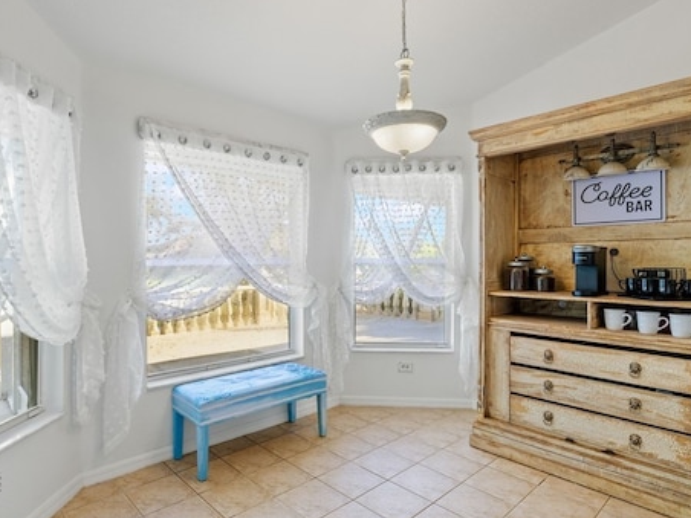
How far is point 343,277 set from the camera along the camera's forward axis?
362 centimetres

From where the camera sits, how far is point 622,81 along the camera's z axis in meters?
2.89

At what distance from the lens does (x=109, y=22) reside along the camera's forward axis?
80.7 inches

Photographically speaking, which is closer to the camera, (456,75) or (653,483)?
(653,483)

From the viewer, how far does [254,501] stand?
2.17m

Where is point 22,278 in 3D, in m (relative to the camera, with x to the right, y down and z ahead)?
(-1.38, 0.08, 1.63)

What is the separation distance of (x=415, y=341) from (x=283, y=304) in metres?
1.23

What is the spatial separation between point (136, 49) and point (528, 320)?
2971 mm

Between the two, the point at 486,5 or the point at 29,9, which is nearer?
the point at 29,9

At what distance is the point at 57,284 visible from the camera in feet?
6.09

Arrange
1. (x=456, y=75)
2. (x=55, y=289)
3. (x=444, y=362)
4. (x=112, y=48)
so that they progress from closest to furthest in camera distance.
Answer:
(x=55, y=289) < (x=112, y=48) < (x=456, y=75) < (x=444, y=362)

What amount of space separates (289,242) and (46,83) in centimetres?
184

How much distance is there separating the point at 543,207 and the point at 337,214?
5.23 feet

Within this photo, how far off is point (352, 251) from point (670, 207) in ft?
6.95

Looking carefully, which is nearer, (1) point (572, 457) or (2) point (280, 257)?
(1) point (572, 457)

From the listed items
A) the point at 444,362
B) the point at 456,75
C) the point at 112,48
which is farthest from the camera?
the point at 444,362

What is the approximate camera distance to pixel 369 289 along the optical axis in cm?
361

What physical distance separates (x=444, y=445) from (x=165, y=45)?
3.12m

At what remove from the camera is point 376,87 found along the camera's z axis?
308 centimetres

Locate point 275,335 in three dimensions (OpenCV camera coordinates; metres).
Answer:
(-0.60, 0.65, 3.43)

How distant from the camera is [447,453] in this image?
112 inches

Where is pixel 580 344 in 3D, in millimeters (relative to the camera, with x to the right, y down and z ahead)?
(1382, 515, 2601)

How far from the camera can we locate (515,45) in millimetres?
2872
